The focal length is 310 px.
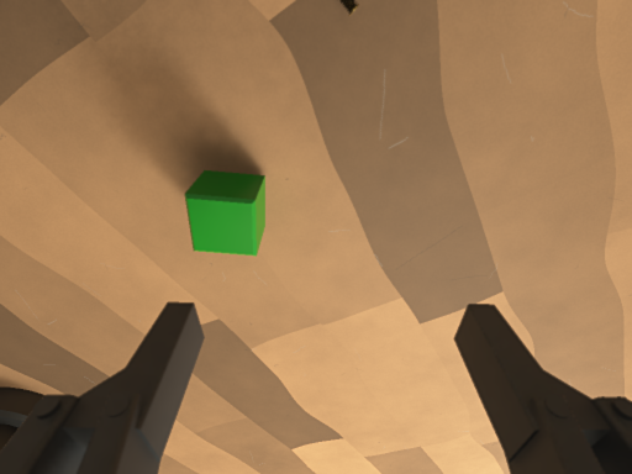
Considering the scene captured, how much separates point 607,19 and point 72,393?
39.4cm

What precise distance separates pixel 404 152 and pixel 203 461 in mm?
358

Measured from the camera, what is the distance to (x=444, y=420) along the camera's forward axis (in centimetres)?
26.9

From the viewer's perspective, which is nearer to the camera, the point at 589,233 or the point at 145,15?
the point at 145,15

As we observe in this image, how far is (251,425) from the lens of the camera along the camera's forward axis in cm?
27.8

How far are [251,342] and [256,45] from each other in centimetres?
17.7

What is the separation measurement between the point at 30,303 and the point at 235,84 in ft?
0.64

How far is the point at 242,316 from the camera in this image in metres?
0.20

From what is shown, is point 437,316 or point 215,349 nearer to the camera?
point 437,316

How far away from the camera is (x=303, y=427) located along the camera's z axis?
0.28 m

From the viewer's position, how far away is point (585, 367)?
0.23m

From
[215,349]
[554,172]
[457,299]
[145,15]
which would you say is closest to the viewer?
[145,15]

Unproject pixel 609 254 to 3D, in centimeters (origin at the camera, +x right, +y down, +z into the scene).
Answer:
(16.1, 1.0, 17.1)

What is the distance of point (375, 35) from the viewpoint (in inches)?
4.59

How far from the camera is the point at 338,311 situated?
198 millimetres

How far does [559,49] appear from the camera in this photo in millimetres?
119

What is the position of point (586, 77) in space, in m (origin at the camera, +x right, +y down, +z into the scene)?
(0.108, -0.064, 0.124)
